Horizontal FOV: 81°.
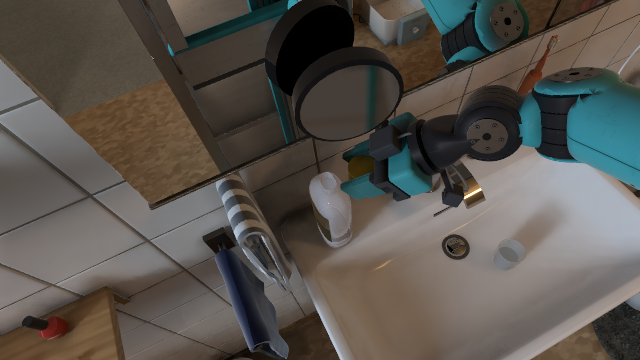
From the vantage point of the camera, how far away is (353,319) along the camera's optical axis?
670 mm

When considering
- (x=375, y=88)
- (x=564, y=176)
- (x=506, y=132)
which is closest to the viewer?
(x=375, y=88)

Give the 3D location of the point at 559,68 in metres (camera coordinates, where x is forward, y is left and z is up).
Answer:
(0.781, -0.498, 0.232)

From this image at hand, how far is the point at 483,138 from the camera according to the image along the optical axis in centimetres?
38.7

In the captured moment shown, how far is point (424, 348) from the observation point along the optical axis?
66.6cm

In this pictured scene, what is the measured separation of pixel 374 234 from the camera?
703 mm

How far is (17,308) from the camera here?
57.5cm

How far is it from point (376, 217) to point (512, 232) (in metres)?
0.294

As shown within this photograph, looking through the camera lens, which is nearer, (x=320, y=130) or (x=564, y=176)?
(x=320, y=130)

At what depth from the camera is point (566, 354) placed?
134.8cm

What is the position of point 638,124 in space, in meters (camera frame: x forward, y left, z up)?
(0.289, -0.245, 0.043)

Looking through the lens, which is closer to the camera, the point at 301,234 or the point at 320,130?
the point at 320,130

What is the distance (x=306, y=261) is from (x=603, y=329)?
131.9cm

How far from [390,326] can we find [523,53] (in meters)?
0.548

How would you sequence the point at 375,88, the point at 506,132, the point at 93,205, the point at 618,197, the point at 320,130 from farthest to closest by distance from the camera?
the point at 618,197
the point at 93,205
the point at 506,132
the point at 320,130
the point at 375,88

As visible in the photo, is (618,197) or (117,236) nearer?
(117,236)

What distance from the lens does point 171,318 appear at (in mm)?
869

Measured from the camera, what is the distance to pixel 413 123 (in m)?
0.451

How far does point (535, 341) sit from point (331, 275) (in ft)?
1.124

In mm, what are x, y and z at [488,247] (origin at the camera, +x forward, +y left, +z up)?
(762, -342, -137)

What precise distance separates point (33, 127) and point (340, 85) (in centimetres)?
31.8

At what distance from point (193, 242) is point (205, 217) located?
0.072 metres

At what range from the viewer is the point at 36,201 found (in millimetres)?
435
